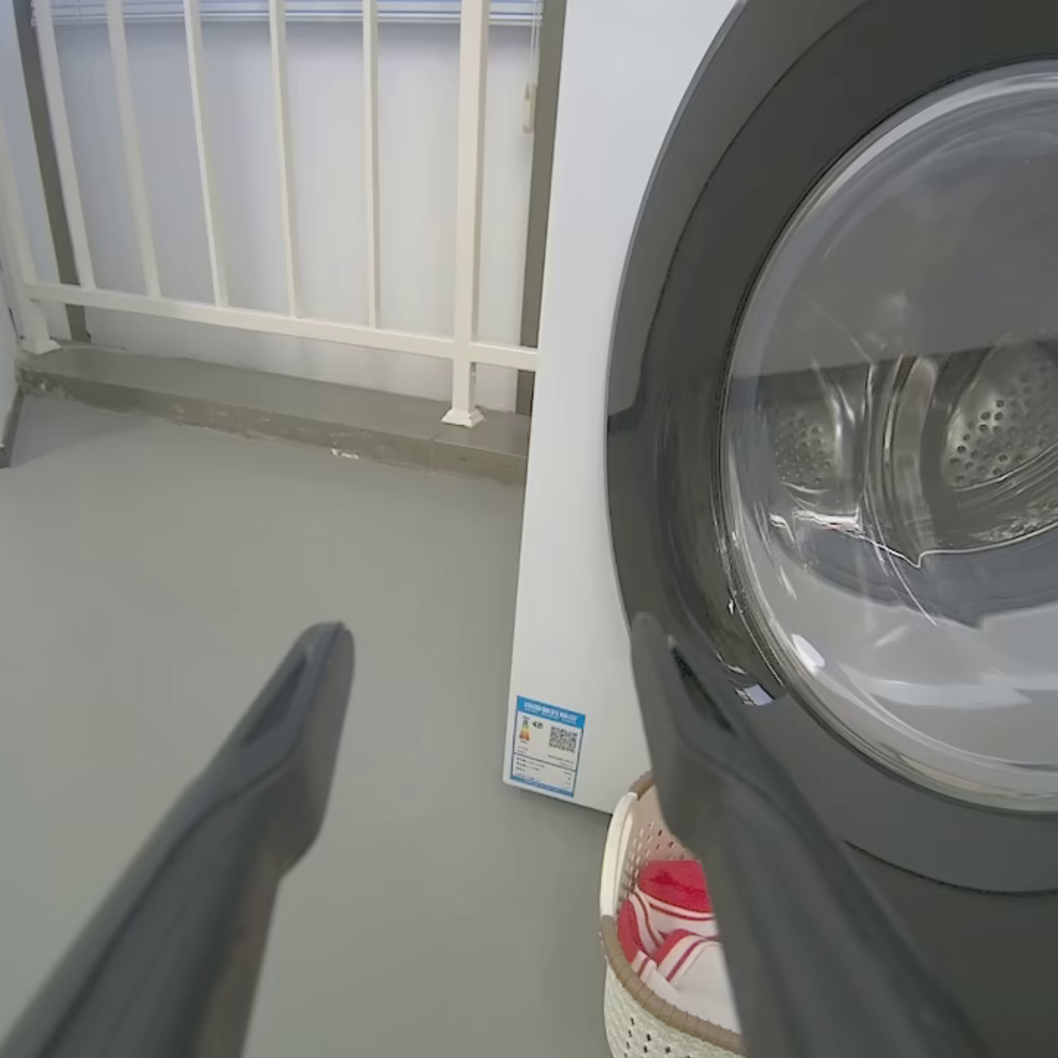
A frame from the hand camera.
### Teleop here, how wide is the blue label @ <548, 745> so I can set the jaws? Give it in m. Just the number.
0.065

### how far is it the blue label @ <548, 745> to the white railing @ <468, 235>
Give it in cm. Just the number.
84.8

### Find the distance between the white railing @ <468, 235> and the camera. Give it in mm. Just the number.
1182

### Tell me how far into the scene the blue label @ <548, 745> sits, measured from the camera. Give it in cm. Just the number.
65.0

